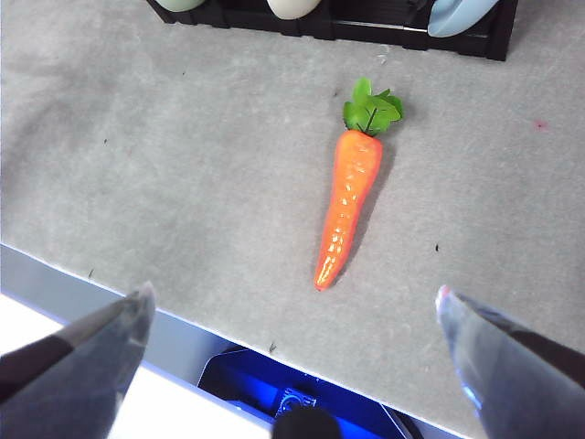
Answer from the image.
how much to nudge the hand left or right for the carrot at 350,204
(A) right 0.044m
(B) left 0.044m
(A) right 0.044m

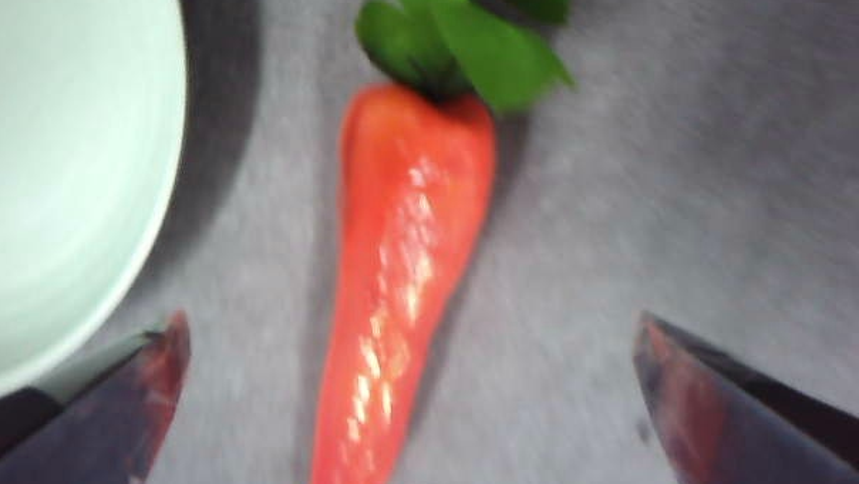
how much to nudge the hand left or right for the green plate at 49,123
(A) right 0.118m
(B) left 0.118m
(B) left 0.118m

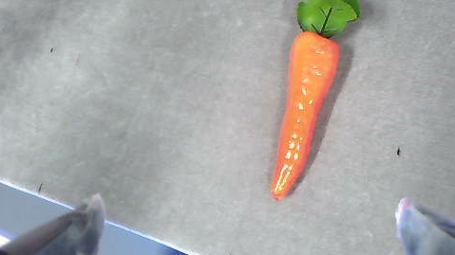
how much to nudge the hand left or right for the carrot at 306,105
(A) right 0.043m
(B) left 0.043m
(A) right 0.043m

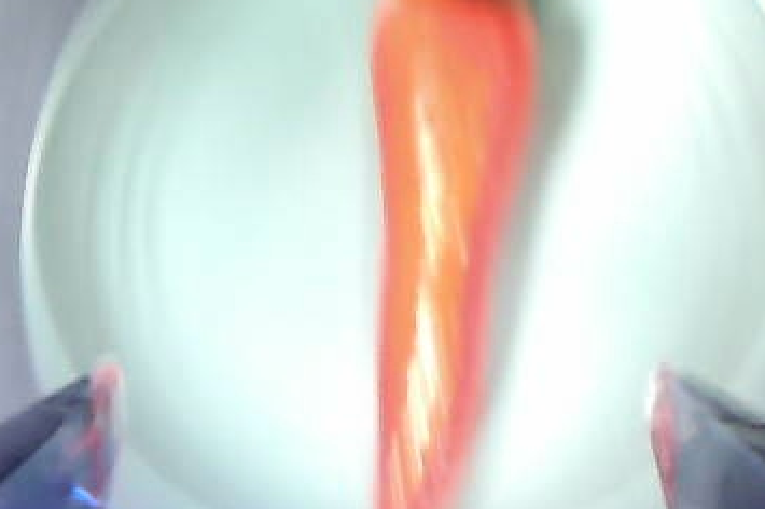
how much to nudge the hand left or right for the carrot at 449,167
Right 0.014m

